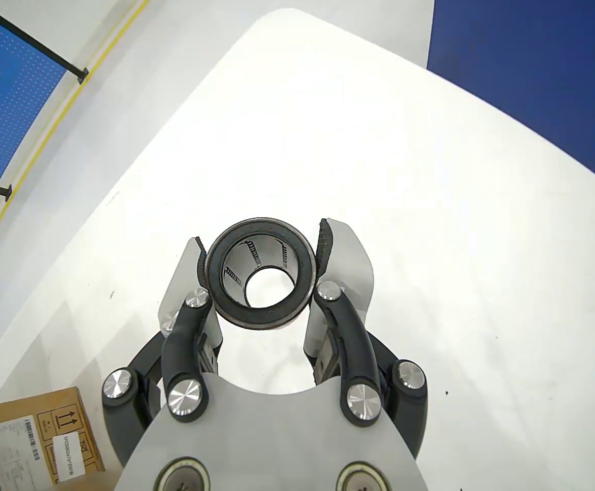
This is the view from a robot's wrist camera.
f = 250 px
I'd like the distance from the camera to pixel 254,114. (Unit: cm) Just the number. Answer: 28
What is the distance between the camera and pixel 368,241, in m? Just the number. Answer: 0.22
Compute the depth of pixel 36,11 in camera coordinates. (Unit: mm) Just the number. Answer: 1410
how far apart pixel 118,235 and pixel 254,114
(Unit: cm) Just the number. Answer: 26
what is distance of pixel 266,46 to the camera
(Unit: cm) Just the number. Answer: 30
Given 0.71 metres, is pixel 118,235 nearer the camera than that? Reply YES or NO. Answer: YES
